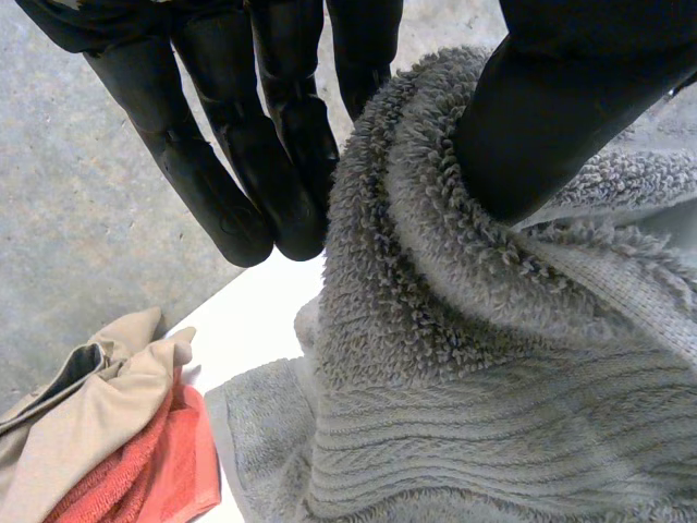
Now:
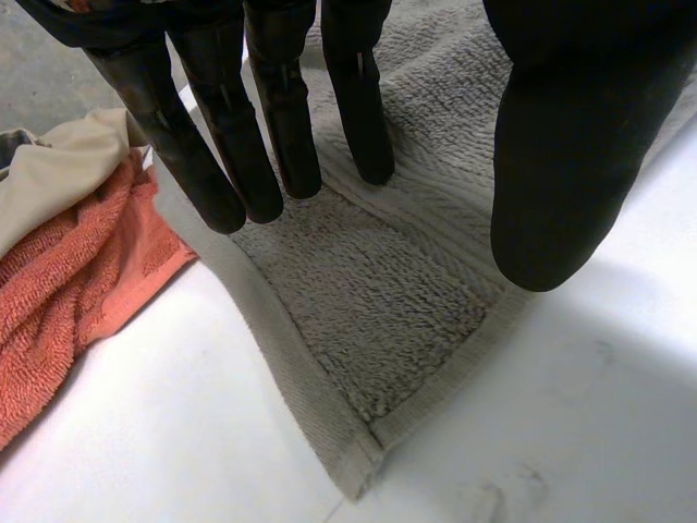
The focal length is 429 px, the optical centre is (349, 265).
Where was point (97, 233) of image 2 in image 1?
[134, 470]
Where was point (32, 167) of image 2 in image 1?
[99, 407]
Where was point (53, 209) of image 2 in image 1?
[107, 451]
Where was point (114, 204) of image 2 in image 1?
[153, 437]
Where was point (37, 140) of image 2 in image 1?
[106, 355]
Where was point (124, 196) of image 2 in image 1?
[162, 427]
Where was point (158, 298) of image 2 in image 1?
out of view
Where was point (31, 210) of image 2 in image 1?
[91, 454]
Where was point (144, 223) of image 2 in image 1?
[172, 448]
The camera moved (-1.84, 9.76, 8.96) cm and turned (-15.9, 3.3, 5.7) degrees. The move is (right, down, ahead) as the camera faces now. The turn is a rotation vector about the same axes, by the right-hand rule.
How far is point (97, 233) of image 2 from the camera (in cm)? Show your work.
Match in image 1: (134, 470)
Lens distortion: small
Without the rotation = (134, 470) rotated by (15.9, -3.3, -5.7) degrees = (139, 361)
Shift in y = 361 − 233 = 128 px
Pixels from centre = 361 − 265 = 96 px
Depth = (focal length × move down − pixels from centre × move ahead) / shift = (429 × 9.76 − 96 × 8.96) / 128 = (4187.04 − 860.16) / 128 = 3326.88 / 128 = 26.0 cm
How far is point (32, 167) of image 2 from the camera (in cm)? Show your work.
Match in image 1: (99, 407)
Lens distortion: small
Without the rotation = (99, 407) rotated by (15.9, -3.3, -5.7) degrees = (90, 310)
Shift in y = 310 − 167 = 143 px
Pixels from centre = 310 − 265 = 45 px
Depth = (focal length × move down − pixels from centre × move ahead) / shift = (429 × 9.76 − 45 × 8.96) / 143 = (4187.04 − 403.2) / 143 = 3783.84 / 143 = 26.5 cm
